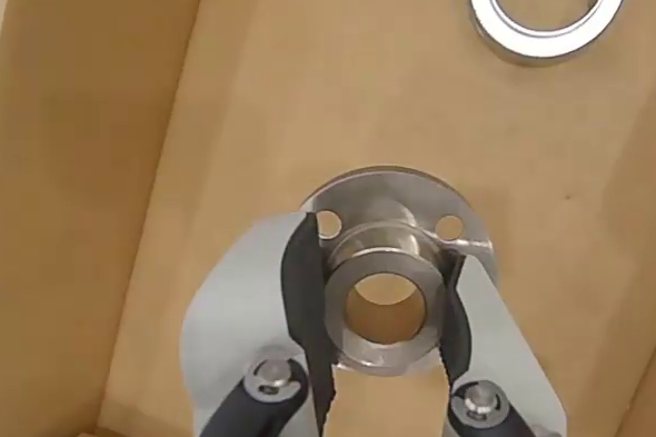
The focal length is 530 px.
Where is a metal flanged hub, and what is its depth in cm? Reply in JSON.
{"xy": [397, 229], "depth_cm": 12.2}
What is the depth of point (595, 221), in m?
0.187
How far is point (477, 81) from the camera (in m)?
0.186
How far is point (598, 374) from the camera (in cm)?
19.5
